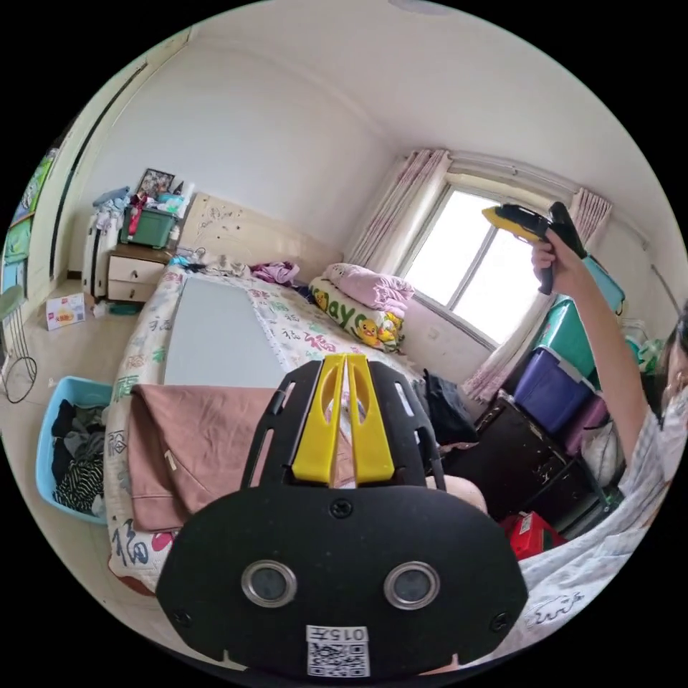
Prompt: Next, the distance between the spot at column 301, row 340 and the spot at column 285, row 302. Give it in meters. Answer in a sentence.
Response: From the spot at column 301, row 340 to the spot at column 285, row 302 it is 0.644 m.

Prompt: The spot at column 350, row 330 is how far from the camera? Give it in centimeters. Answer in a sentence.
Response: In camera coordinates, the spot at column 350, row 330 has a depth of 171.4 cm.

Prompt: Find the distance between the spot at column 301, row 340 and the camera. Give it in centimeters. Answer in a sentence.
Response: Relative to the camera, the spot at column 301, row 340 sits at a depth of 118.4 cm.

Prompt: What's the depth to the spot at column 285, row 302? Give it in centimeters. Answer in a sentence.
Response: In camera coordinates, the spot at column 285, row 302 has a depth of 166.0 cm.

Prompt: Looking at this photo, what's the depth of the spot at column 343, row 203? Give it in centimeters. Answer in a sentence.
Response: Relative to the camera, the spot at column 343, row 203 sits at a depth of 224.8 cm.

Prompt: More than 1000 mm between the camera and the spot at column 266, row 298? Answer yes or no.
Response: yes

